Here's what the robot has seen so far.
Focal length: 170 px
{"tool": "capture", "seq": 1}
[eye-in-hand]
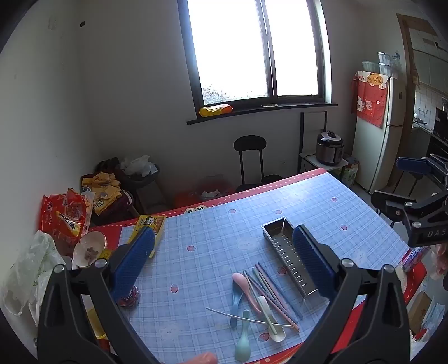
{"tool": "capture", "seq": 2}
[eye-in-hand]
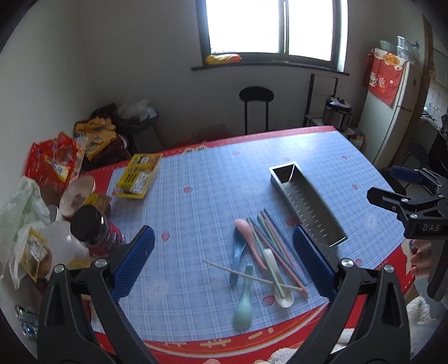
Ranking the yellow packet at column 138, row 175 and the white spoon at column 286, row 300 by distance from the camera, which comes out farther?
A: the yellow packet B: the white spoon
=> A
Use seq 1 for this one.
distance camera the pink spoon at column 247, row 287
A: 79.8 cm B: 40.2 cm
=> B
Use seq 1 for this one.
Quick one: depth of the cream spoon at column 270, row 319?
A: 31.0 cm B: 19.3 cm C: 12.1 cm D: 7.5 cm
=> A
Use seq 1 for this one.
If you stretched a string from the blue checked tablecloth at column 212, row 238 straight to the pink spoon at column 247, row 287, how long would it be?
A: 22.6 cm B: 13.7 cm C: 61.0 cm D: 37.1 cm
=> A
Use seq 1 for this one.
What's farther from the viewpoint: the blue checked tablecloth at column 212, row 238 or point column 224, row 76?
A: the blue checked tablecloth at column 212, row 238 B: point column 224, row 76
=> B
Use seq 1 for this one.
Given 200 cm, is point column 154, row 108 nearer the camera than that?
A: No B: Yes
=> B
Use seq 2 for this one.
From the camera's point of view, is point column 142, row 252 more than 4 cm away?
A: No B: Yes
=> B
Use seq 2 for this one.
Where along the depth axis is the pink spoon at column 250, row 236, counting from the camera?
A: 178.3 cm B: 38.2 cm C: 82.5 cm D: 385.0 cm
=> B
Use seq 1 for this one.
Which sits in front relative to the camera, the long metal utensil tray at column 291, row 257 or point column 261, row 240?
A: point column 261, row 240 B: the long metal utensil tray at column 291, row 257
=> B
